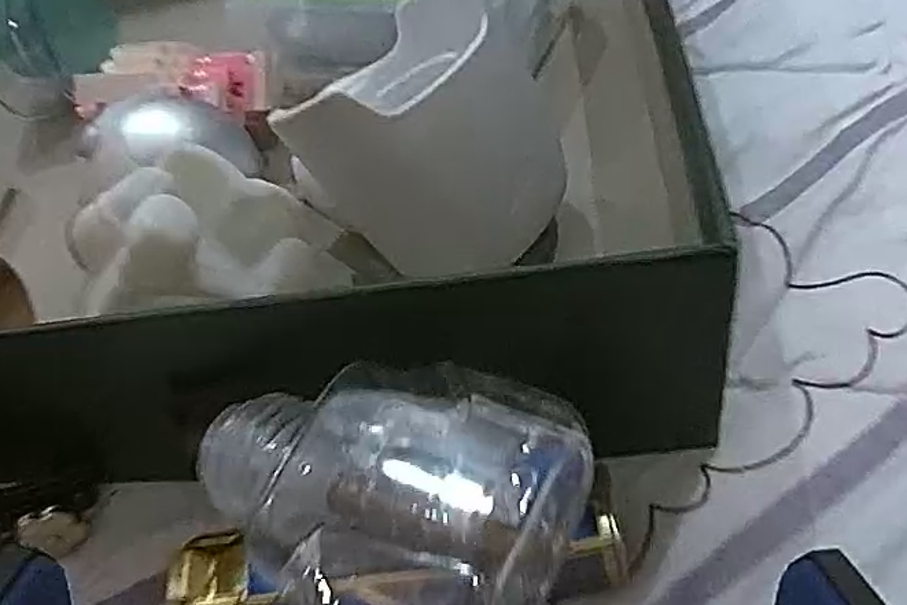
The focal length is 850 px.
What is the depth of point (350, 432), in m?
0.122
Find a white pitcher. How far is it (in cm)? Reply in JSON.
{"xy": [435, 148], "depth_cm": 15.5}
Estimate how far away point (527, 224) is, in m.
0.172
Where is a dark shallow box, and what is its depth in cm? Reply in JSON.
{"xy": [619, 323], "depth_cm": 12.1}
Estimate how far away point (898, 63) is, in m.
0.197
